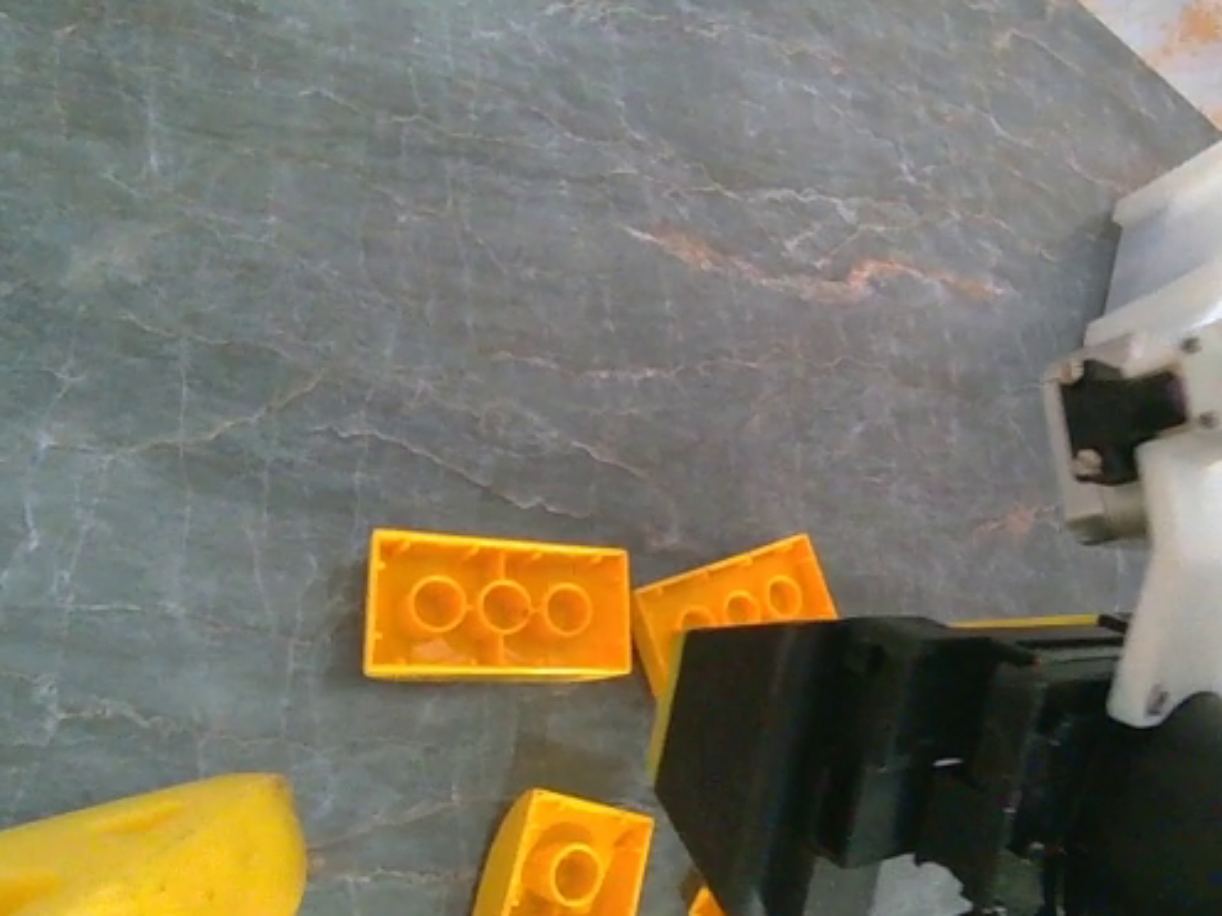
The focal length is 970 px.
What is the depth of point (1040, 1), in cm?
52.6
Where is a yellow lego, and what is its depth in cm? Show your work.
Position in the image: (462, 606)
Edges: (366, 602), (627, 616)
Span in pixels = √((627 - 366)² + (616 - 602)²) = 261 px
Real span ≈ 6.3 cm
Depth = focal length · real span / span in pixels = 970 · 6.3 / 261 = 23.4 cm
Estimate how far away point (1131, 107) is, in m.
0.548
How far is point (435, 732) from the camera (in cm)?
23.4
